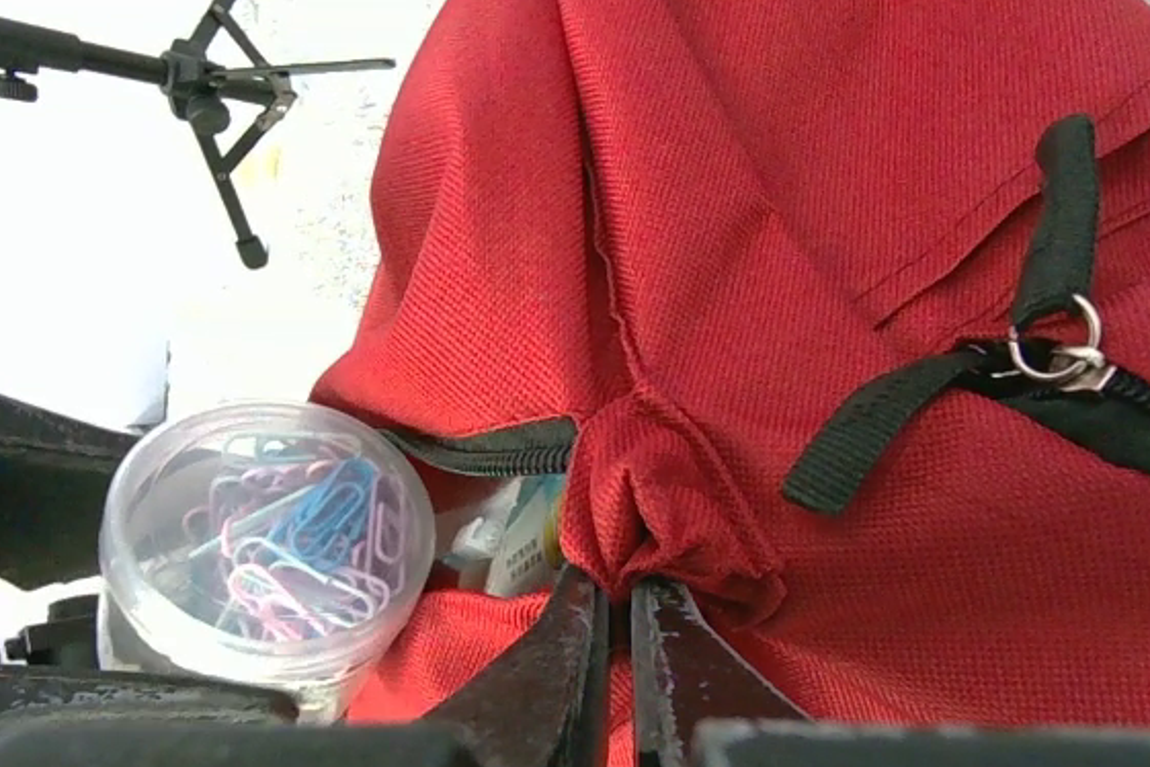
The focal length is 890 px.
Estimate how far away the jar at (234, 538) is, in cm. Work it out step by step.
Actual span: about 5.9 cm
Endpoints: (104, 500), (419, 594)
Apparent span = sqrt((419 - 104)^2 + (594 - 500)^2) = 329 px
Depth = focal length * actual span / apparent span = 890 * 5.9 / 329 = 16.0 cm
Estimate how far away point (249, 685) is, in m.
0.162
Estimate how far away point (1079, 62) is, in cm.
17.2
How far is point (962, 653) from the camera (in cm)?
14.7
